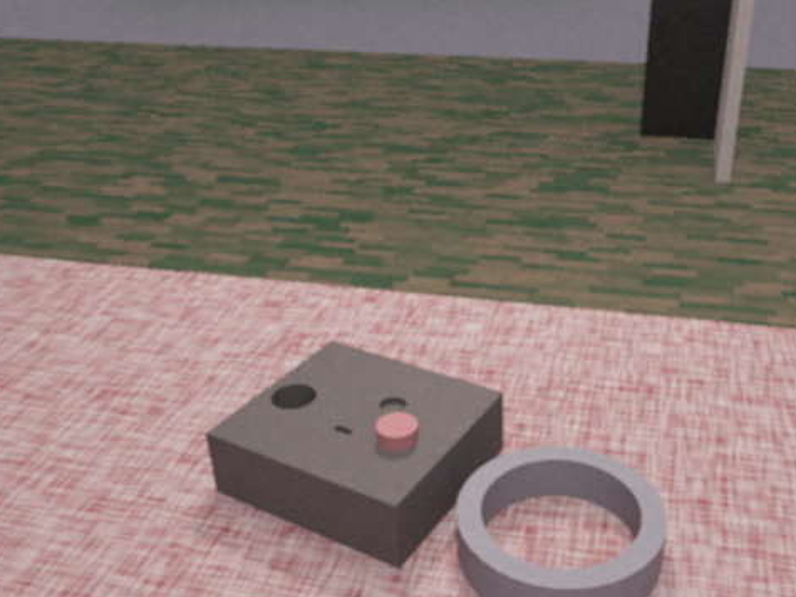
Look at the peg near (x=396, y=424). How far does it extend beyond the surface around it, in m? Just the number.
0.009

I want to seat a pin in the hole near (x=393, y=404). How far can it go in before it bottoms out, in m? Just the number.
0.004

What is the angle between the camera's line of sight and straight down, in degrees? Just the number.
62

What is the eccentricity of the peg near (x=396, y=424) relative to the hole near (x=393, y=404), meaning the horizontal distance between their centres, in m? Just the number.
0.030

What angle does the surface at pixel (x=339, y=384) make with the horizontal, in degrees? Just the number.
0

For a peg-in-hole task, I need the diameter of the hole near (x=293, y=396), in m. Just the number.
0.024

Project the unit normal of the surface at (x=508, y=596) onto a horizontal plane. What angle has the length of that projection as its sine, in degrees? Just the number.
90

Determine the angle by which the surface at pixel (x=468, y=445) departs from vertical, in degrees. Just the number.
1

